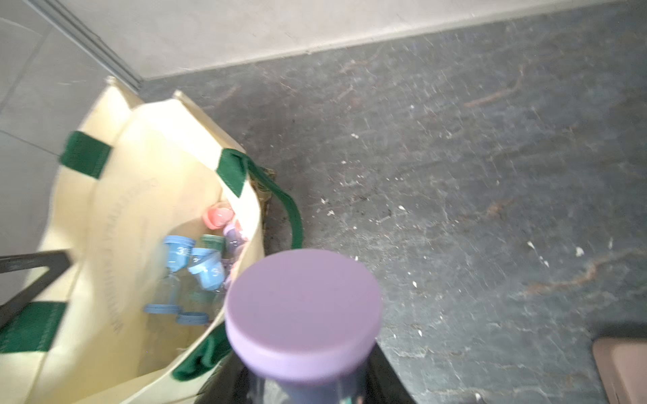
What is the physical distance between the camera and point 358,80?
455 mm

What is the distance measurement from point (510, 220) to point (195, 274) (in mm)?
441

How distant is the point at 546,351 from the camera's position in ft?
0.858

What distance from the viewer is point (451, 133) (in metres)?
0.372

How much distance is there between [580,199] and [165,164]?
0.569 meters

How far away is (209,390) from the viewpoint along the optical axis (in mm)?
64

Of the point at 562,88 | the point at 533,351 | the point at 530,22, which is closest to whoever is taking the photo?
the point at 533,351

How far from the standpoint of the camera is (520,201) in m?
0.316

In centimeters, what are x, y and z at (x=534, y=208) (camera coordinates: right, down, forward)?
(30.3, 0.7, 30.9)

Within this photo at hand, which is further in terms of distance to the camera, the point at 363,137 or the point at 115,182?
the point at 363,137

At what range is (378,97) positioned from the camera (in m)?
0.431

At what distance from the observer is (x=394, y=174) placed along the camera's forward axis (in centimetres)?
37.6

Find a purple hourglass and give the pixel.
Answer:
(302, 311)

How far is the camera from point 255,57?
1.855 feet

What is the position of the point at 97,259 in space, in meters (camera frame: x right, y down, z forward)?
(-0.243, 0.061, 0.256)

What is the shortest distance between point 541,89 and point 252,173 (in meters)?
0.461

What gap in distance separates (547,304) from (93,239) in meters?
0.536

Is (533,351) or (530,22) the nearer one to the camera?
(533,351)
